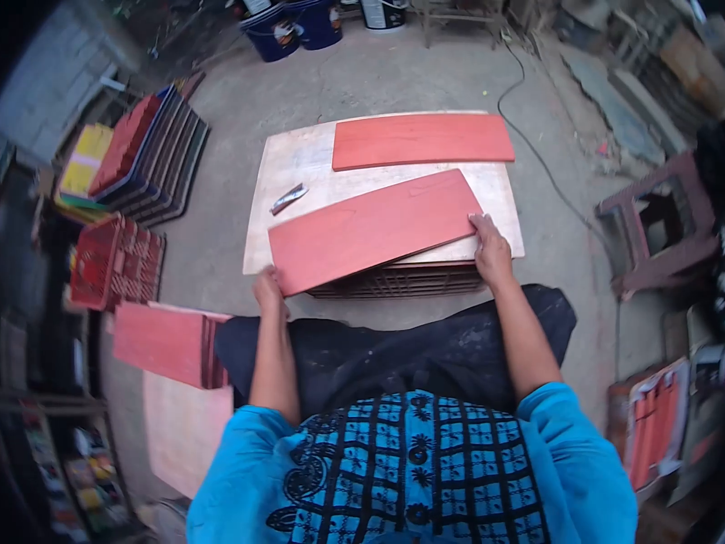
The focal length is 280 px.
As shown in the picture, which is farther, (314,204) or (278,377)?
(314,204)

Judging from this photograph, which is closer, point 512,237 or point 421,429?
point 421,429

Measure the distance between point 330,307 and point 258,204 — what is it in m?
0.39

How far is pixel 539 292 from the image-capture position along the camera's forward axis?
0.41 meters

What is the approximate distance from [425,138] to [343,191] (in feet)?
0.74

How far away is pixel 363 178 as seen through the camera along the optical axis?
592 mm

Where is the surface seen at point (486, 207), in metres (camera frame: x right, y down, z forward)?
(0.253, -0.136, 0.525)

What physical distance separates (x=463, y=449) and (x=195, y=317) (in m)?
0.51

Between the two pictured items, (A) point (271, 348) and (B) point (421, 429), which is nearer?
(B) point (421, 429)

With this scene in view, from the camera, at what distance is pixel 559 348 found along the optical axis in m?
0.37

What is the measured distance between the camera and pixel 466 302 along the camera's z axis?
0.80 metres

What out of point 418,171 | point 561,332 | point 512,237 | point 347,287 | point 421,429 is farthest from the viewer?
point 347,287

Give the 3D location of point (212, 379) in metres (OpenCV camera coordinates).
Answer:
(-0.314, 0.217, 0.484)

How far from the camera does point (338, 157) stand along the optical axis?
23.82 inches

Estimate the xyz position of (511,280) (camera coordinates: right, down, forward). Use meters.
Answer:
(0.244, 0.013, 0.413)

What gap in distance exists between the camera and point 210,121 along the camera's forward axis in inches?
49.11

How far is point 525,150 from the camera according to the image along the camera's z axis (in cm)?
86.2

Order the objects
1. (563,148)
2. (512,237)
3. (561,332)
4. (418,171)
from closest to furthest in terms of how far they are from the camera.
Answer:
(561,332)
(512,237)
(418,171)
(563,148)

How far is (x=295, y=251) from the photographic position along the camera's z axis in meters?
0.52

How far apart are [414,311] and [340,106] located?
0.94 meters

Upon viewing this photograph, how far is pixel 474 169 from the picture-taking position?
549 millimetres

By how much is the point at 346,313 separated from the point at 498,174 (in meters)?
0.58

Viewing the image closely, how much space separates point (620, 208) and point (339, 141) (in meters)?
0.90
